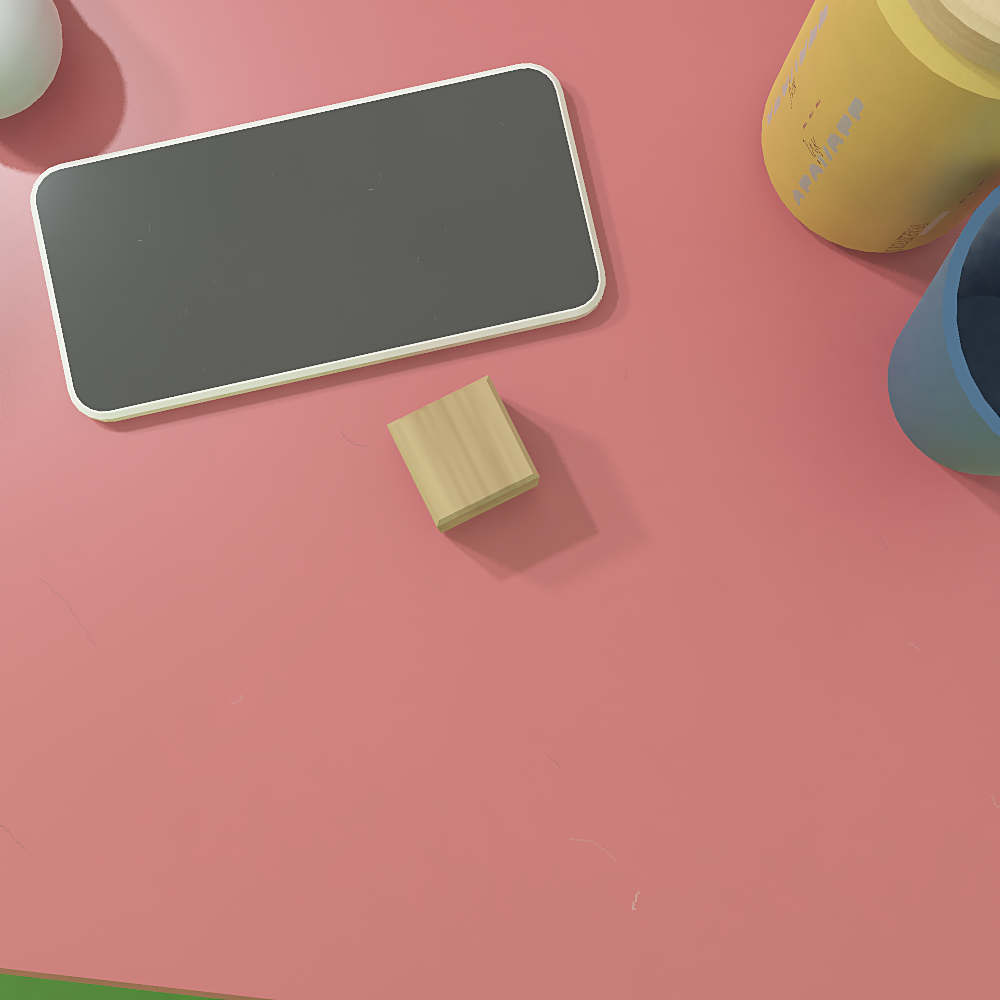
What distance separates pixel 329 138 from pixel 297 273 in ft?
0.127

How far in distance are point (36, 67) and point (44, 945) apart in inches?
9.24

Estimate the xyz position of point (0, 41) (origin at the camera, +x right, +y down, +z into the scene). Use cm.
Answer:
(-12.8, -11.8, 40.3)

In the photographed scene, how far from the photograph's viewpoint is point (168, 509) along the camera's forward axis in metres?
0.433

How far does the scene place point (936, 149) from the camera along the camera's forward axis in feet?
1.124

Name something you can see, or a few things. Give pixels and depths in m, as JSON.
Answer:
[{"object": "phone", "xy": [317, 242], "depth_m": 0.430}]

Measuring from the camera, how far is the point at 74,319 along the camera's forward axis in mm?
429

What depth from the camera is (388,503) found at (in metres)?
0.433

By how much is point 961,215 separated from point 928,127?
0.257 ft

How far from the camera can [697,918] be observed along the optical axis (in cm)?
42.4

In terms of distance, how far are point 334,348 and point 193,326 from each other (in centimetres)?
3.9

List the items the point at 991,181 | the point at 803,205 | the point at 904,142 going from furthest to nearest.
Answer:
the point at 803,205
the point at 991,181
the point at 904,142

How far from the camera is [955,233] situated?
1.438ft

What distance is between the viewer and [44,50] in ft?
1.357

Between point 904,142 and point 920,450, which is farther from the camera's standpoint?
point 920,450

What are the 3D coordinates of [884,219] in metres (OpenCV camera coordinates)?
(0.098, -0.072, 0.400)

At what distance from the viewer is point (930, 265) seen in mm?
438
